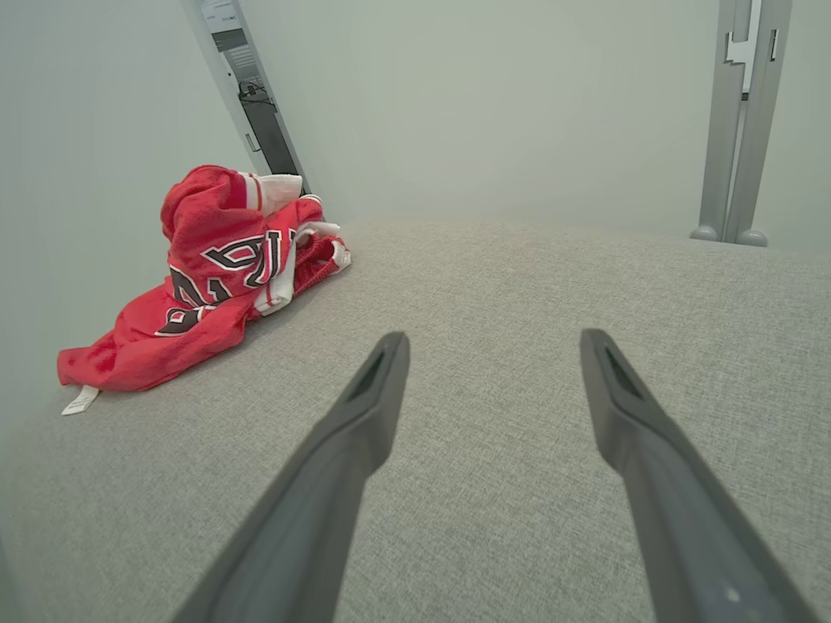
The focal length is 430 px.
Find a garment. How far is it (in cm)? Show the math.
Position in the image: (210, 276)
Edges: (56, 368), (304, 195)
Span in pixels = sqrt((304 - 56)^2 + (368 - 195)^2) = 302 px
Physical span ≈ 26.1 cm
Depth = focal length * physical span / span in pixels = 430 * 26.1 / 302 = 37.2 cm
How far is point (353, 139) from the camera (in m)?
0.958
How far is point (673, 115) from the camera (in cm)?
59.3
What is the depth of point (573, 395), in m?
0.234
